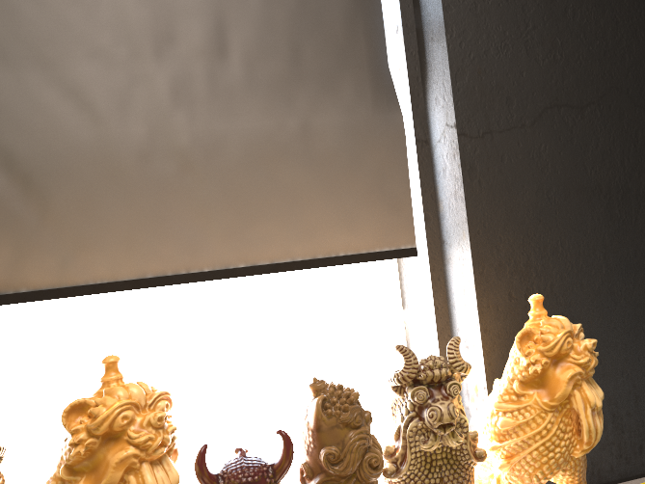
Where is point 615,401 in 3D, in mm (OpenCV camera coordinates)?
(937, 510, 2716)

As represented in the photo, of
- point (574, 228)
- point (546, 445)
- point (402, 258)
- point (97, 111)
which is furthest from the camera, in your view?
point (402, 258)

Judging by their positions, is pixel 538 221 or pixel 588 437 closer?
pixel 588 437

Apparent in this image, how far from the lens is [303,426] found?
2027 millimetres

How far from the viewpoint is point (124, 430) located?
1.82 meters

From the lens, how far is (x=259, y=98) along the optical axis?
264 centimetres

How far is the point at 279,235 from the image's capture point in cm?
265

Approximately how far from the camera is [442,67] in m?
2.64

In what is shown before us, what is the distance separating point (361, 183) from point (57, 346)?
1070mm

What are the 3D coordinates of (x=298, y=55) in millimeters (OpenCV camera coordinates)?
(-77, -594, 2690)

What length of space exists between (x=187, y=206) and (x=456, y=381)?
0.98 m

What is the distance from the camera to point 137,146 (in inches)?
99.5

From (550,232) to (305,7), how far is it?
41.9 inches

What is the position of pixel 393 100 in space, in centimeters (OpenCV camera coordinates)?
(24, -47, 278)

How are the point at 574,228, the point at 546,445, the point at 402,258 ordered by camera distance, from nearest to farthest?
the point at 546,445, the point at 574,228, the point at 402,258

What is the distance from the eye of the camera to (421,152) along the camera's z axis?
279 cm

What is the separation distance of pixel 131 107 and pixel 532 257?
131 cm

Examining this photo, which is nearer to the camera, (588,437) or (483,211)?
(588,437)

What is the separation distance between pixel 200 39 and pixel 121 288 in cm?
79

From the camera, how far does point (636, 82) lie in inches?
110

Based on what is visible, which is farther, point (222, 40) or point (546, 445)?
point (222, 40)

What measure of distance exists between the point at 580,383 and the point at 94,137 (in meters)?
1.50

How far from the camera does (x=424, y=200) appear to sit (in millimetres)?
2788
